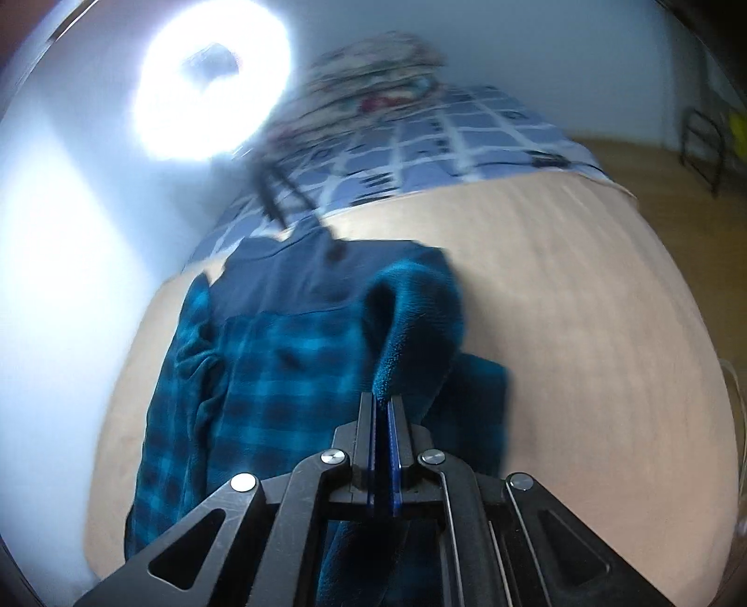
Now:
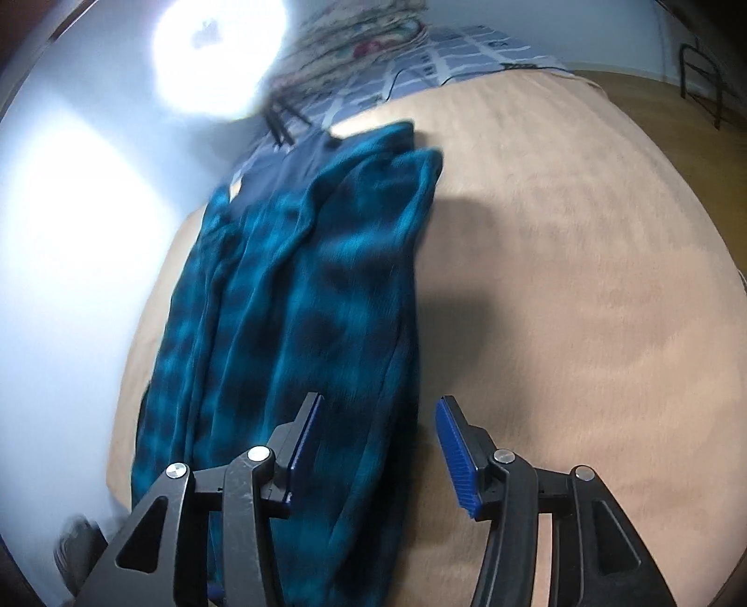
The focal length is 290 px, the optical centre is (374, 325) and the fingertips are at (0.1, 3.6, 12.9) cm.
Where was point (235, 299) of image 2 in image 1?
[224, 450]
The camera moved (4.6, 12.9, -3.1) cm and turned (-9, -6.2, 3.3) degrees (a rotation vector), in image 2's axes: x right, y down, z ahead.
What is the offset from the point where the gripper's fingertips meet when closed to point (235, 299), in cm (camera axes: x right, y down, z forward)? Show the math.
Same point in image 1: (224, 450)
Lens distortion: too large to triangulate
Depth by eye ≈ 30.8 cm
Right of the camera ≈ -16.2 cm
Down from the camera ≈ -3.1 cm
From the fingertips = (right, down, depth) - fingertips = (-16.2, -3.1, 30.8) - (0.1, 3.6, 12.9) = (-16.3, -6.7, 17.9) cm
Would the fingertips close on that exact spot? no
